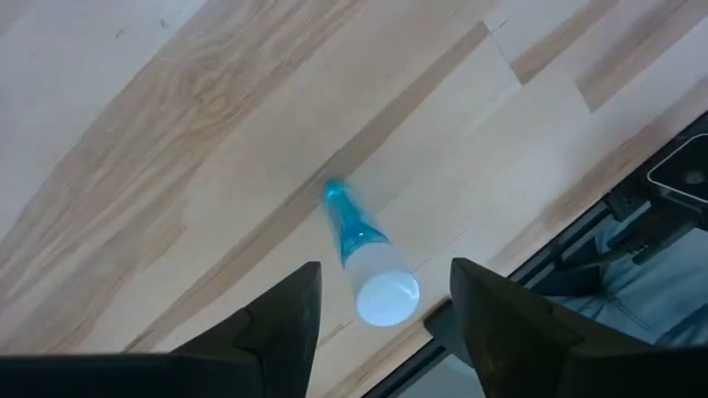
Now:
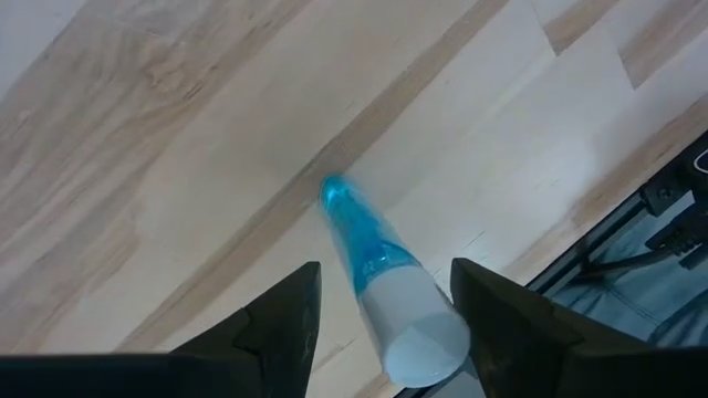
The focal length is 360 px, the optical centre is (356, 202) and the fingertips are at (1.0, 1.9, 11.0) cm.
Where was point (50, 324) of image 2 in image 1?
[113, 291]
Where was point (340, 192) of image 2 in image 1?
[336, 193]
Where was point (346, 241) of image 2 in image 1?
[340, 233]
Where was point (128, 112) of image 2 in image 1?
[183, 128]
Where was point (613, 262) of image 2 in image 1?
[582, 260]
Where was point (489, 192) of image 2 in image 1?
[469, 197]
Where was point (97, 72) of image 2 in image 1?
[163, 98]
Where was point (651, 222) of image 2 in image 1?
[614, 226]
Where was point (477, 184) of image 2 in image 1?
[458, 189]
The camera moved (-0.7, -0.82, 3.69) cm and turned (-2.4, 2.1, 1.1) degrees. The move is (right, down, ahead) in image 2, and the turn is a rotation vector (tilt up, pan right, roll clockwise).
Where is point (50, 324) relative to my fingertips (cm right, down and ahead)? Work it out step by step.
Match in image 1: (113, 291)
Lens distortion: small
Corrected for the turn = (113, 291) rotated by (2.4, -2.1, -1.1) degrees = (97, 282)
Disparity in x = 97 − 50 = 47 px
Pixels from centre = 97 − 356 = -259 px
Depth = (focal length × move right − pixels from centre × move ahead) / disparity = (360 × (-0.7) − (-259) × 3.69) / 47 = (-252 − (-955.71)) / 47 = 703.71 / 47 = 15.0 cm
Right of the camera ≈ -12.9 cm
Down from the camera ≈ 5.2 cm
Offset = (right, down, depth) − fingertips = (-12.9, 5.2, 15.0) − (1.0, 1.9, 11.0) = (-13.9, 3.3, 4.0) cm
Would the fingertips close on that exact spot? no
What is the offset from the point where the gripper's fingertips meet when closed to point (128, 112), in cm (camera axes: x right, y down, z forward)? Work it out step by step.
Match in image 1: (183, 128)
Lens distortion: small
Corrected for the turn = (183, 128) rotated by (2.4, -2.1, -1.1) degrees = (163, 114)
Disparity in x = 163 − 128 = 35 px
Pixels from centre = 163 − 356 = -193 px
Depth = (focal length × move right − pixels from centre × move ahead) / disparity = (360 × (-0.7) − (-193) × 3.69) / 35 = (-252 − (-712.17)) / 35 = 460.17 / 35 = 13.1 cm
Right of the camera = (x − centre x) × depth / focal length = (128 − 356) × 13.1 / 360 = -8.3 cm
Down from the camera = (y − centre y) × depth / focal length = (112 − 202) × 13.1 / 360 = -3.3 cm
Offset = (right, down, depth) − fingertips = (-8.3, -3.3, 13.1) − (1.0, 1.9, 11.0) = (-9.3, -5.2, 2.1) cm
Would the fingertips close on that exact spot? no
